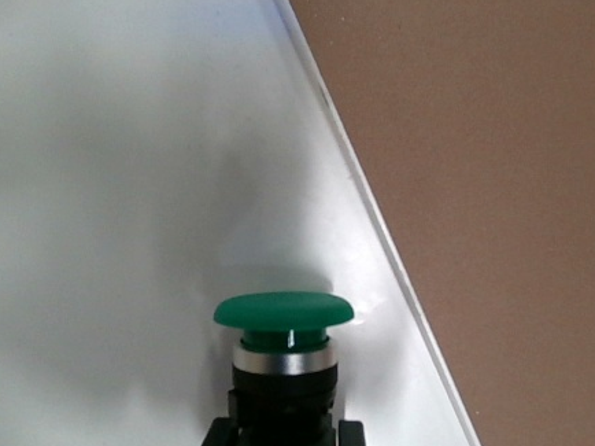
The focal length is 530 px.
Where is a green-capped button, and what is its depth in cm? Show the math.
Location: (277, 320)
Opposite edges: (217, 321), (346, 321)
Size in pixels = 346 − 217 = 129 px
Real size ≈ 3.4 cm
Distance from the camera = focal length × real size ÷ size in pixels = 530 × 3.4 ÷ 129 = 14.0 cm
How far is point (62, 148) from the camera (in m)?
0.156
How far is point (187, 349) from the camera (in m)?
0.165
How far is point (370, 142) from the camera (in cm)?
24.0
